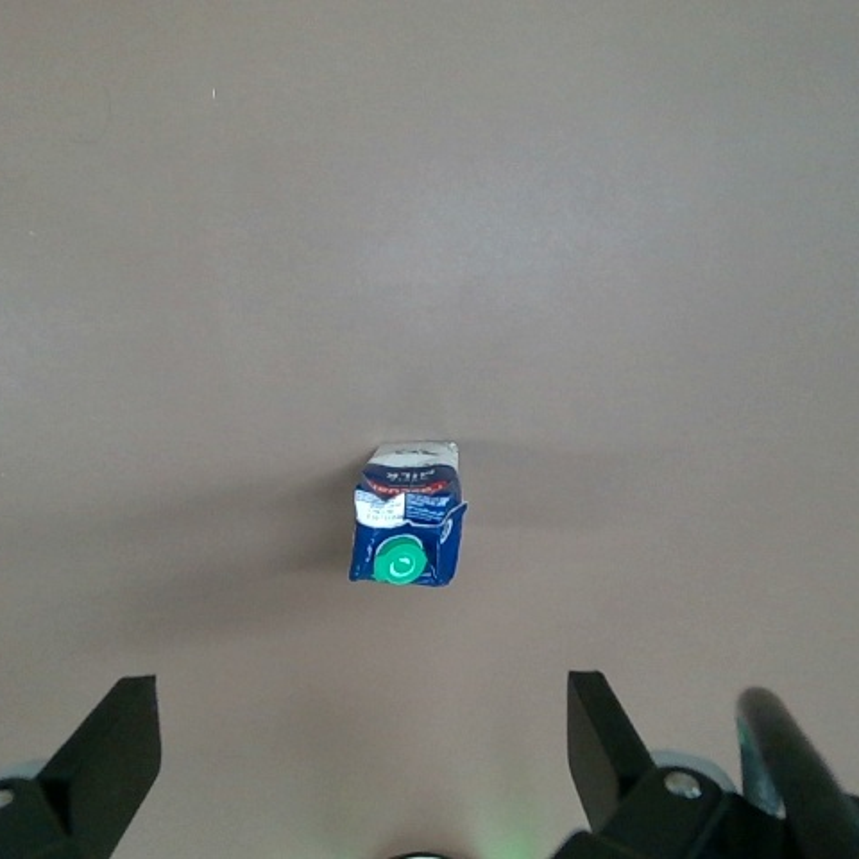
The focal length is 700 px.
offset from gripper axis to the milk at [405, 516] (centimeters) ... right 1 and down 3
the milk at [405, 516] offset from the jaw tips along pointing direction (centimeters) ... 28
